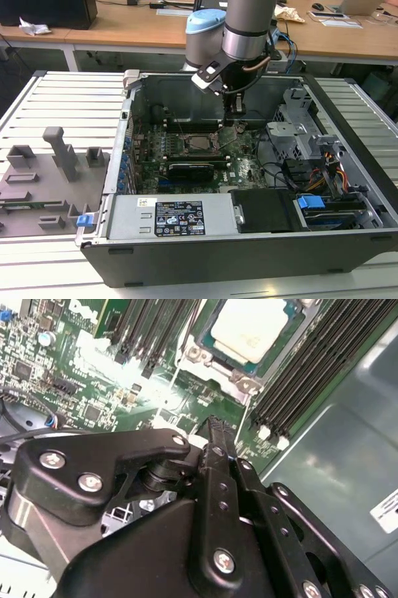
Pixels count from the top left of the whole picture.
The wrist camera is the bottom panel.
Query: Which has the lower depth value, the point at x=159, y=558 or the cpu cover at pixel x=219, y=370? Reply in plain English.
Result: The point at x=159, y=558, by the look of it.
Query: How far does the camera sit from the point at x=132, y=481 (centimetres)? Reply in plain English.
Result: 10.6 cm from the camera.
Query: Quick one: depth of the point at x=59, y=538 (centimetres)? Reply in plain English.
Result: The camera is 6.2 cm from the point at x=59, y=538.
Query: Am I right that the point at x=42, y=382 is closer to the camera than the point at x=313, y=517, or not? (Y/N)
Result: N
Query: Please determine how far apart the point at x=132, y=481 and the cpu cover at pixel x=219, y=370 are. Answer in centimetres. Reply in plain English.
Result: About 12.2 cm, straight-line.
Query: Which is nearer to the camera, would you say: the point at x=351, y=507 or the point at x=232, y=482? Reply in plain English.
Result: The point at x=232, y=482 sits closer.
